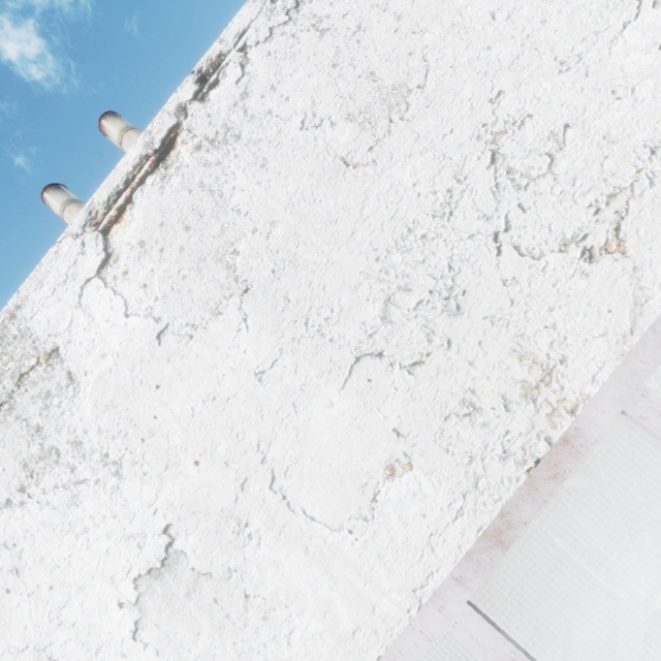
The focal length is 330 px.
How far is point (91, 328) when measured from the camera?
190 centimetres

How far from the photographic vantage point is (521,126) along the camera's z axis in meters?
1.70

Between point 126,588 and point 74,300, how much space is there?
160 centimetres

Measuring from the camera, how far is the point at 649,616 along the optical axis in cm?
534

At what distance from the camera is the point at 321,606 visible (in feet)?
5.28

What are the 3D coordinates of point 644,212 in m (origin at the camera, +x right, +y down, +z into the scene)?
(1.51, -0.57, 1.59)

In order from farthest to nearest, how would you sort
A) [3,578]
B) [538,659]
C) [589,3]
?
[3,578]
[589,3]
[538,659]

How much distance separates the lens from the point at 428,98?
1.78 metres

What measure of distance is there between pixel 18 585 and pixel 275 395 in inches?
70.0

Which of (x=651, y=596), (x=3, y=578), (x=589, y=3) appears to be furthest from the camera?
(x=651, y=596)

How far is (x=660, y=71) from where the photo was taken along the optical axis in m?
1.64

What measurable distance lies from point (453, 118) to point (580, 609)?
8.90 meters

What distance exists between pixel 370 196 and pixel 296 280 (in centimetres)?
59

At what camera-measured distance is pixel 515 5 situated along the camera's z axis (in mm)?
1765

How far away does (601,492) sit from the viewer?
7.70 metres

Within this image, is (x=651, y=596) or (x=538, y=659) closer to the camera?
(x=538, y=659)

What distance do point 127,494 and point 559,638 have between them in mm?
8626

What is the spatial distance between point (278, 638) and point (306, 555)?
420 millimetres

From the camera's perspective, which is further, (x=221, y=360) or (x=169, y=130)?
(x=169, y=130)

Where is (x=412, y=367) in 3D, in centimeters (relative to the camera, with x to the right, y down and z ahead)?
(41, 18, 166)

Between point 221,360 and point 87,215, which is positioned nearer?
point 221,360

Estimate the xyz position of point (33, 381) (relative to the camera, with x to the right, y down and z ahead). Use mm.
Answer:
(-1722, 297, 1917)

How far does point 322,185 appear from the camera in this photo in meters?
1.81
